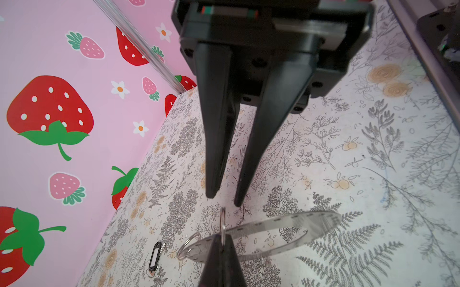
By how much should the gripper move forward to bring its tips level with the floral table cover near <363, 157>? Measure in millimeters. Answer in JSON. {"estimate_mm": 125}
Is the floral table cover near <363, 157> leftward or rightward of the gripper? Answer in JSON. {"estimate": "right"}
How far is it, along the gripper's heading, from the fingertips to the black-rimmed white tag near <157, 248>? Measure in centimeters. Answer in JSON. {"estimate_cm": 15.2}
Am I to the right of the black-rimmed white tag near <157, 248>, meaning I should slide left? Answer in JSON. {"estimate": true}
